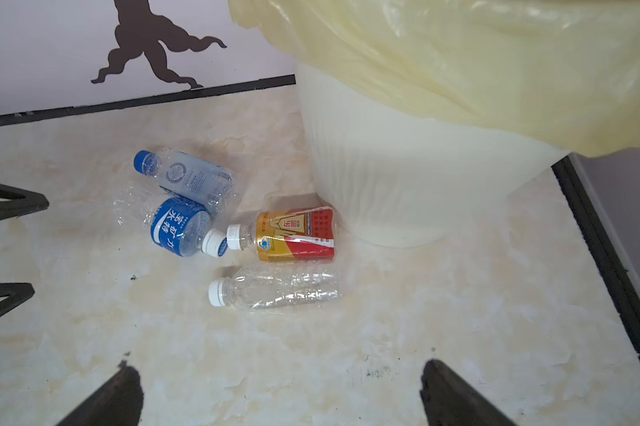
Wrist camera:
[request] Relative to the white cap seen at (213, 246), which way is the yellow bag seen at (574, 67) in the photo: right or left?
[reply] Right
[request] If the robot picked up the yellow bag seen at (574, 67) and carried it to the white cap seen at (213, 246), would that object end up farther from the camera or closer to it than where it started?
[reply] Farther
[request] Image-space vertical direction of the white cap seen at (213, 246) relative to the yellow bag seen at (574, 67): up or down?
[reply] Down
